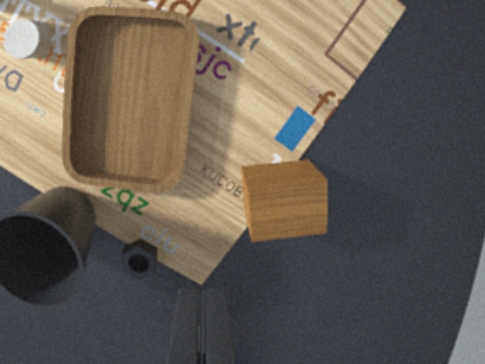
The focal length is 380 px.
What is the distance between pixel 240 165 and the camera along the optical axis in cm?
34.1

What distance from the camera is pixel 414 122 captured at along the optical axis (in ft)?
1.13

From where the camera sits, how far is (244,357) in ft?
1.38

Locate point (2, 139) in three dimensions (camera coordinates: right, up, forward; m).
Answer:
(-0.223, 0.042, 0.309)

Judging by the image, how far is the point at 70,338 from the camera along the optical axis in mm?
390

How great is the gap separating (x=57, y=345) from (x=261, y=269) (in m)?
0.26

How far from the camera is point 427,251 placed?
15.58 inches

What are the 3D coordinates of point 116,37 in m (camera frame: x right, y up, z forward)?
(-0.102, 0.122, 0.291)

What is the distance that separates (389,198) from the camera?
0.37 m

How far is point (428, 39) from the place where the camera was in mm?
320

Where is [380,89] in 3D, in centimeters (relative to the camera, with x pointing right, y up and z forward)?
(12.7, 8.4, 33.2)

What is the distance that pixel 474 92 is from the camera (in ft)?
1.12

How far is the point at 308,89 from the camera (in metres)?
0.33
